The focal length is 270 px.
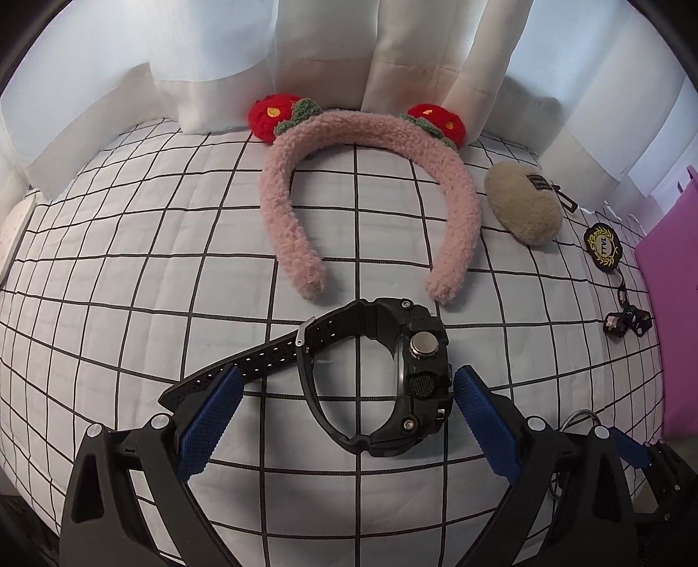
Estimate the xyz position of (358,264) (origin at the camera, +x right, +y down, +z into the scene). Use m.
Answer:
(0.006, -0.015, 0.155)

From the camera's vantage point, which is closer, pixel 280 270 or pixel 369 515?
pixel 369 515

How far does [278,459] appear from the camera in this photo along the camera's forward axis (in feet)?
0.351

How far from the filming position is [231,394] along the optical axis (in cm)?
9.7

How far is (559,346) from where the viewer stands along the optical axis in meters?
0.145

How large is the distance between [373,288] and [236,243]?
0.087 metres

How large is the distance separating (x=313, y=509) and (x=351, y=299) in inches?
4.50

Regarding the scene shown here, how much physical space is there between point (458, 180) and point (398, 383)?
0.150 m

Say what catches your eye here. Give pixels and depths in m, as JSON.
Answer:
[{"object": "checked cloth", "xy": [131, 261], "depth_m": 0.139}, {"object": "black digital watch", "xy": [419, 362], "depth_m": 0.085}]

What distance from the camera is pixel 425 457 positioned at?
113 millimetres

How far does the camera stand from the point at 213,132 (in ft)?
0.655

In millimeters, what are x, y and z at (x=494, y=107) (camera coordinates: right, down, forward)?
(169, -211, 219)

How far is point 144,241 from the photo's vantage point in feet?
0.480

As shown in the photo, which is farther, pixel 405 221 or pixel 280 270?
pixel 405 221

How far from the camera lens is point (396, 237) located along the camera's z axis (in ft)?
0.545

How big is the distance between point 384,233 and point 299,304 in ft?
0.233

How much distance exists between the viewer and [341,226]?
0.165 meters

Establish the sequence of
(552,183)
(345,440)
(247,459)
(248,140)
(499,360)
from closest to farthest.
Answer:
(345,440), (247,459), (499,360), (248,140), (552,183)
